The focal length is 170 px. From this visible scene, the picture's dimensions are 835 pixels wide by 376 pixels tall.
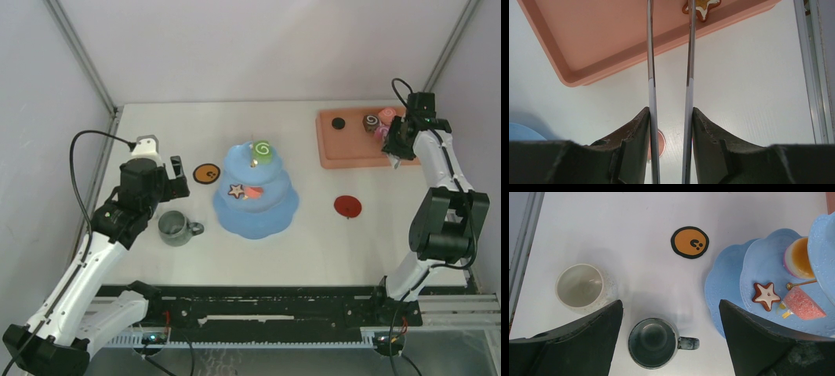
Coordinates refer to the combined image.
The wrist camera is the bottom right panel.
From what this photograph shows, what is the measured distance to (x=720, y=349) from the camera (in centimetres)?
35.4

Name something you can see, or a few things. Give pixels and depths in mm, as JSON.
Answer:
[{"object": "grey-green mug", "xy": [652, 342], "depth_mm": 337}]

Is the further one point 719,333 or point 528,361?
point 719,333

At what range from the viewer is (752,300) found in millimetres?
267

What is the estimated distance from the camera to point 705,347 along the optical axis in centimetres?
35.2

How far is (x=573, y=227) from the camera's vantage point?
0.372m

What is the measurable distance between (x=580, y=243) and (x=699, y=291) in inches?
11.35

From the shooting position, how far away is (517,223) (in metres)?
0.375

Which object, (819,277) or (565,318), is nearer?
(819,277)

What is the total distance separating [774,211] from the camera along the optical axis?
430mm

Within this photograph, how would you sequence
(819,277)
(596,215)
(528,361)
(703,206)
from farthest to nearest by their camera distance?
(703,206), (596,215), (819,277), (528,361)

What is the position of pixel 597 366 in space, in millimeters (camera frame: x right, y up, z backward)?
(-45, -49, -98)

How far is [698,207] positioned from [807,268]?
10.67 inches

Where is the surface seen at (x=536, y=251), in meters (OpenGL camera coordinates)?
(-0.297, 0.071, -0.356)

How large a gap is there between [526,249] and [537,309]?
140mm

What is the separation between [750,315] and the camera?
0.342ft

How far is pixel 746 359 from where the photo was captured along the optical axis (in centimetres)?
9.7

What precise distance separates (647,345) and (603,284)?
0.152 metres
